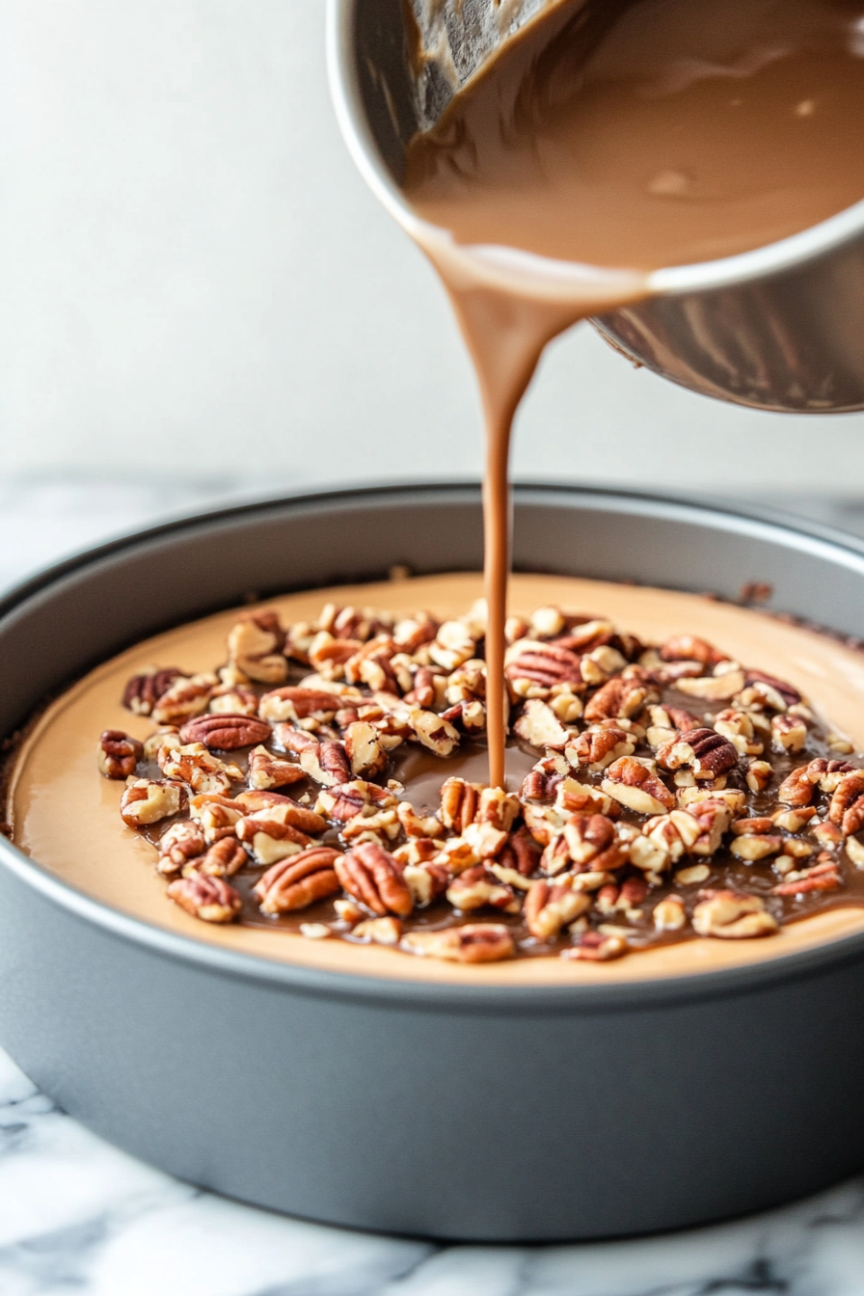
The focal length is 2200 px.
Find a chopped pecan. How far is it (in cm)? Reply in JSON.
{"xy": [464, 944], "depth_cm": 55.1}
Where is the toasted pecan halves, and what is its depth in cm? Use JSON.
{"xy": [226, 731], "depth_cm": 65.4}
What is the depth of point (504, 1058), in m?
0.49
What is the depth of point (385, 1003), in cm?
48.9
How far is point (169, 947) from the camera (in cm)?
50.2
